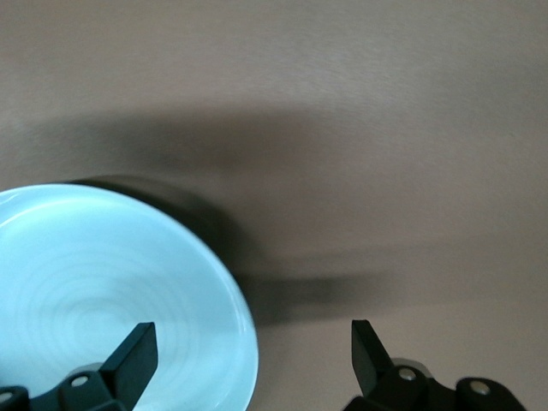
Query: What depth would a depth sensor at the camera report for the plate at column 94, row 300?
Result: 7.4 inches
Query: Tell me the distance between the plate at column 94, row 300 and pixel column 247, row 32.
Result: 6.5 inches
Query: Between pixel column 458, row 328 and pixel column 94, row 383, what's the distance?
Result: 7.3 inches
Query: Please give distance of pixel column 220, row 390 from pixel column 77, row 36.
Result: 8.1 inches
